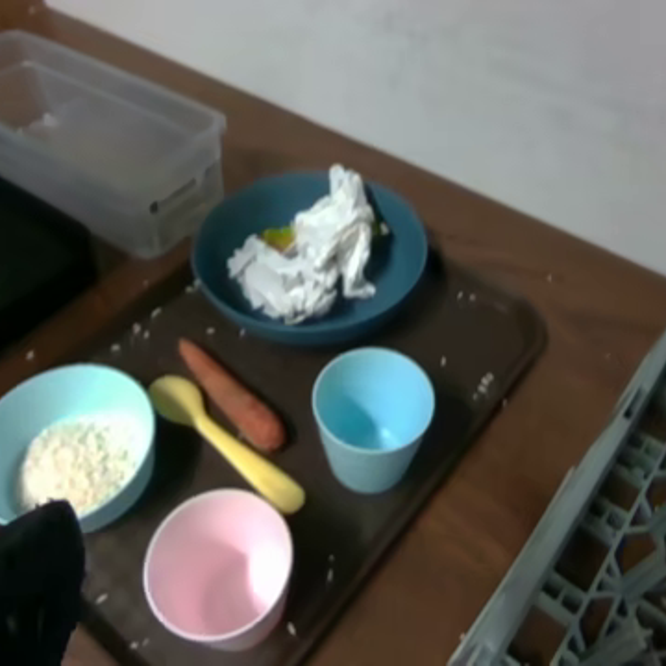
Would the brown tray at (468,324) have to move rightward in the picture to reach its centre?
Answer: no
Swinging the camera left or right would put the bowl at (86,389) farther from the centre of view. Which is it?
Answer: right
